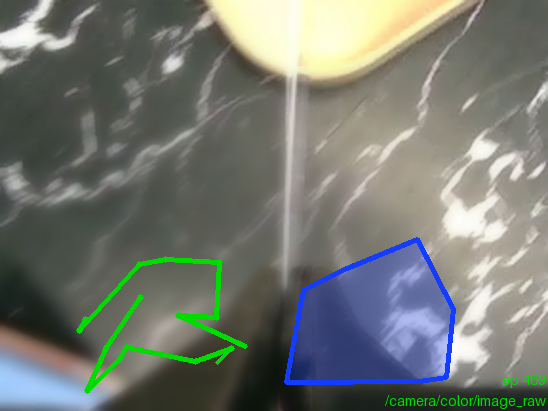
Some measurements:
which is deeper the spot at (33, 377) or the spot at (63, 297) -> The spot at (63, 297), I'd say.
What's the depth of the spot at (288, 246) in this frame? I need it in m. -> Looks like 0.307 m.
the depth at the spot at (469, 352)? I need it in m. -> Somewhere near 0.304 m.
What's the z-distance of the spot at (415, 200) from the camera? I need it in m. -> Maybe 0.304 m.
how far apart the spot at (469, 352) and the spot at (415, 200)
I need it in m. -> Roughly 0.066 m.
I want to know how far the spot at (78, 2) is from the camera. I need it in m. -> Depth: 0.311 m.
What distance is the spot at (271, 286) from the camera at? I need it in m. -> It's roughly 0.135 m from the lens.
